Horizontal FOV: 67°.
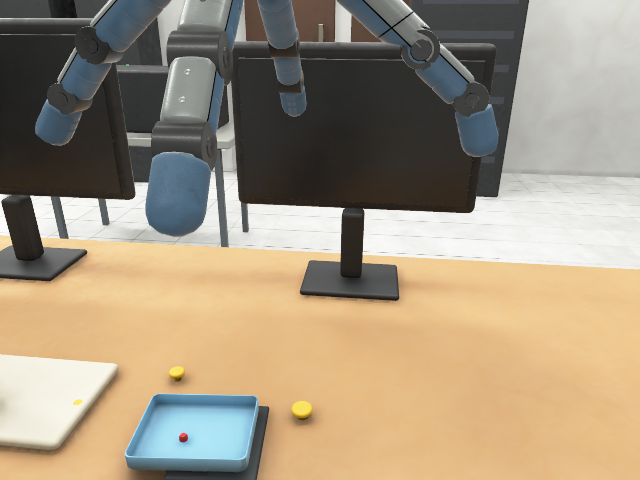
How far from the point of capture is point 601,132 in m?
4.631

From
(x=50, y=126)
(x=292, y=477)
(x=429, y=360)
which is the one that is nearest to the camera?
(x=50, y=126)

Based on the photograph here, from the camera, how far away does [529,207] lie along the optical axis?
3917 millimetres

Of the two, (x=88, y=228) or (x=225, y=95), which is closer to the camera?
(x=225, y=95)

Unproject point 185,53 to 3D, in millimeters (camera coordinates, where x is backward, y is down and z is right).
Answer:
(-158, -61, -44)

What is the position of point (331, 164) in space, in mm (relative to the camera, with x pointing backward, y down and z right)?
(-1013, -159, 24)

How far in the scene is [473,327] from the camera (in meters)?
0.957

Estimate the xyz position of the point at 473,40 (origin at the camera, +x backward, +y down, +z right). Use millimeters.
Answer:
(-3679, -1526, 1174)

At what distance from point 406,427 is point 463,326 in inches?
12.26

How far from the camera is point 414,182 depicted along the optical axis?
3.306ft

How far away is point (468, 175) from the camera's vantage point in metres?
0.989

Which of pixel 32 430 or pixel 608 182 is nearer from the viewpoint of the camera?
pixel 32 430

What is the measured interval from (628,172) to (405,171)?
474.9cm

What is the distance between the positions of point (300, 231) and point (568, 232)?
1910 millimetres

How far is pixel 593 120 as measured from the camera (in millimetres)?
4597

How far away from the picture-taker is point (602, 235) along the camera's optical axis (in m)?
3.381

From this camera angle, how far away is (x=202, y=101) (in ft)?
0.499

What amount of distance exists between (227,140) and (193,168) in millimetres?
2596

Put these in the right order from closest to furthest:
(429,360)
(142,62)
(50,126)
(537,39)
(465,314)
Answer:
(50,126), (429,360), (465,314), (142,62), (537,39)

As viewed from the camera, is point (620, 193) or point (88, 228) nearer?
point (88, 228)

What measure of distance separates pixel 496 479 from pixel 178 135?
2.147 ft

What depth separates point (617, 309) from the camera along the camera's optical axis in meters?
1.023

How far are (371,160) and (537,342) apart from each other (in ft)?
1.574
